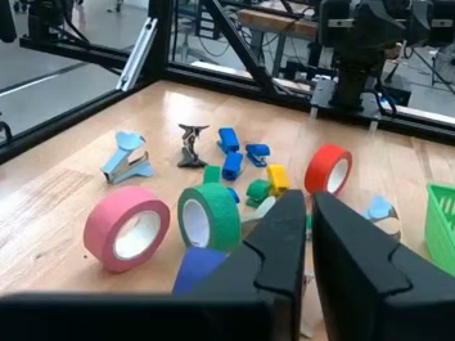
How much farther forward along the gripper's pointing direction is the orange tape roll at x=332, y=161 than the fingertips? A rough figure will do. 32 cm
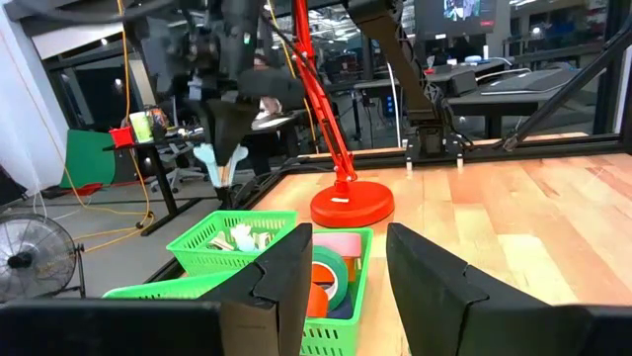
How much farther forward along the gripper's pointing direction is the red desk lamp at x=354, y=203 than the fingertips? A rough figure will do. 40 cm
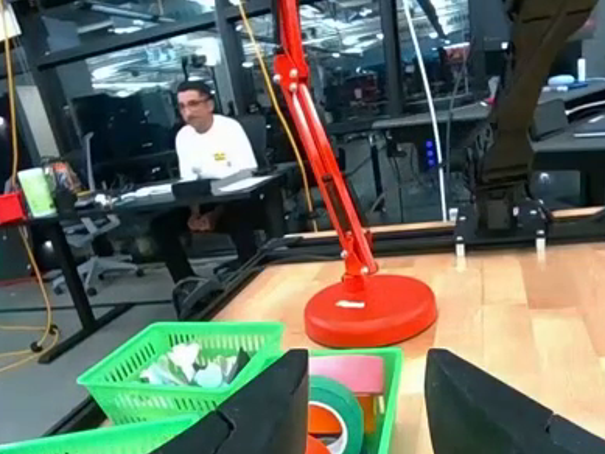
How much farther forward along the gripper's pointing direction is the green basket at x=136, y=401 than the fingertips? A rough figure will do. 26 cm
